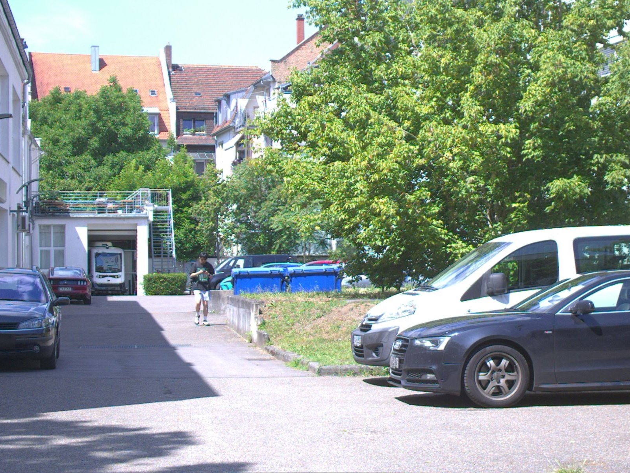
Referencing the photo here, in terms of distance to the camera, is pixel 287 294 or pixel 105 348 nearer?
pixel 105 348

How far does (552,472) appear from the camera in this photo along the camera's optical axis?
9218 millimetres

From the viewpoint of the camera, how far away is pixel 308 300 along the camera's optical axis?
90.5 ft

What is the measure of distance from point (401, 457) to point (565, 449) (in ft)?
4.51

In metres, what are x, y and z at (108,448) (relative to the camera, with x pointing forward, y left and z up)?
(10.72, 1.64, -1.67)

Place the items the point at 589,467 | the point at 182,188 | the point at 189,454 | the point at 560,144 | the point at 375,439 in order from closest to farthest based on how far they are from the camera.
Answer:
the point at 589,467 → the point at 189,454 → the point at 375,439 → the point at 560,144 → the point at 182,188

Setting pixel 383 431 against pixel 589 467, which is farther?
pixel 383 431

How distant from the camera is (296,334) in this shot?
24469mm

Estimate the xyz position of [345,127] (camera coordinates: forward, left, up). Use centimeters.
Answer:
(2769, -62, 221)

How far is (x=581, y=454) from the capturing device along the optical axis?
1014 centimetres

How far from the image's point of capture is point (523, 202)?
988 inches

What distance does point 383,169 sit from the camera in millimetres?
23990

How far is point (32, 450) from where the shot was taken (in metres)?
10.5

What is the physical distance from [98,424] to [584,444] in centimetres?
451

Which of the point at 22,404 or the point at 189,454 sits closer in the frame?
the point at 189,454

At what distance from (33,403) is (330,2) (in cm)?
1396

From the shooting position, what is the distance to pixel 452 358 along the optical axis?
13.3 metres

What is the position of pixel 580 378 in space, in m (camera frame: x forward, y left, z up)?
(13.29, -2.61, -1.39)

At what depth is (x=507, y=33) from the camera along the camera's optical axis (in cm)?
2345

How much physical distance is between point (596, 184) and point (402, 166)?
11.2 ft

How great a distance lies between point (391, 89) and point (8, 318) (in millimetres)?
11003

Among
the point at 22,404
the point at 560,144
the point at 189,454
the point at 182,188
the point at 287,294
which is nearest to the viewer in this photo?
the point at 189,454

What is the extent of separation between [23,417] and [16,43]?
94.6ft
